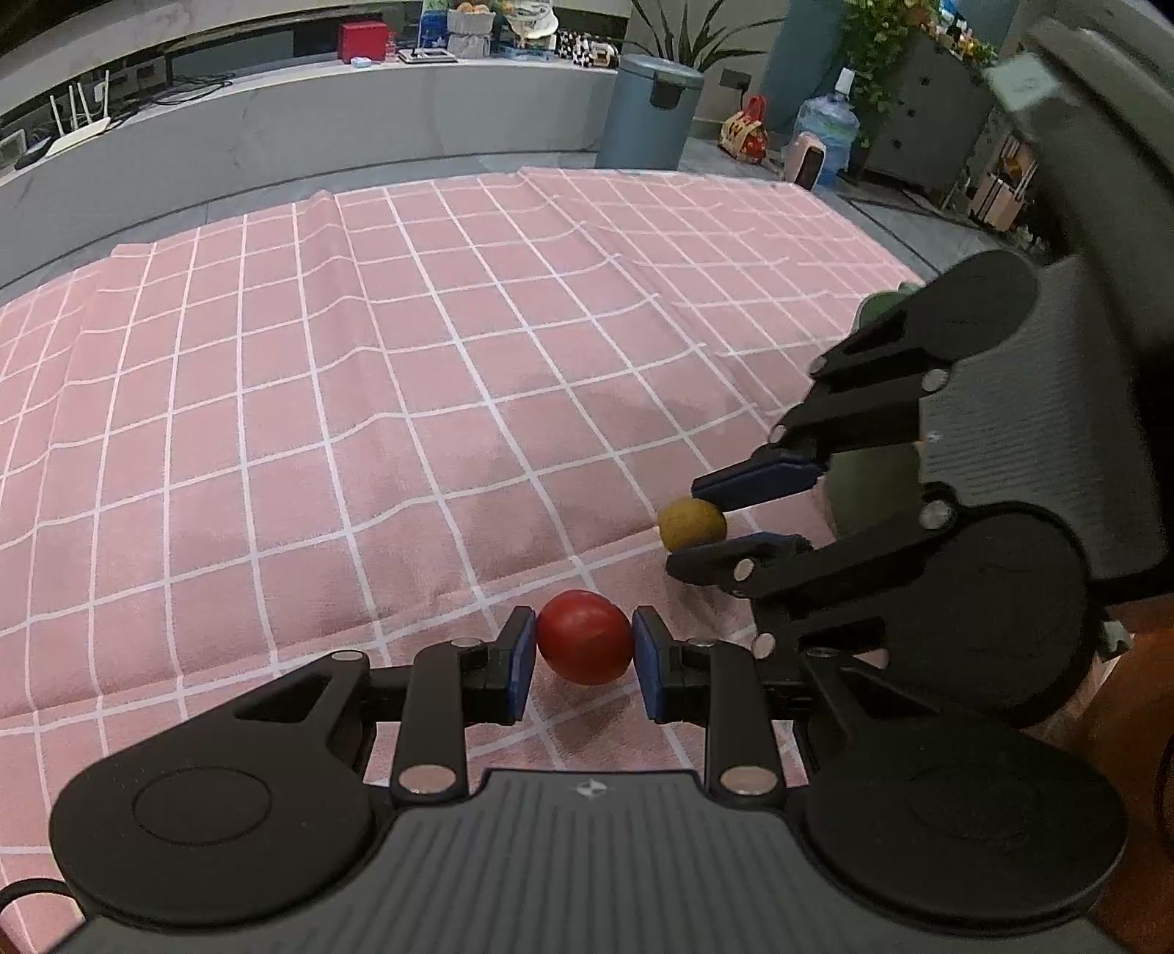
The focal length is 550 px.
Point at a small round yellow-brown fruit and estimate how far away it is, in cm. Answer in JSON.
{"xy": [692, 523], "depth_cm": 19.7}
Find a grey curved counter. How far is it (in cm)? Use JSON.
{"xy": [308, 124], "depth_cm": 106.9}
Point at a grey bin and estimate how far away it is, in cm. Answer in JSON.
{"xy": [650, 110], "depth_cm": 122.8}
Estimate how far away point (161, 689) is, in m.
0.14
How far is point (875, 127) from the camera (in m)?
1.94
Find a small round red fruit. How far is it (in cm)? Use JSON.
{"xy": [585, 637], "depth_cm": 15.2}
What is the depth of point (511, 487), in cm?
21.9
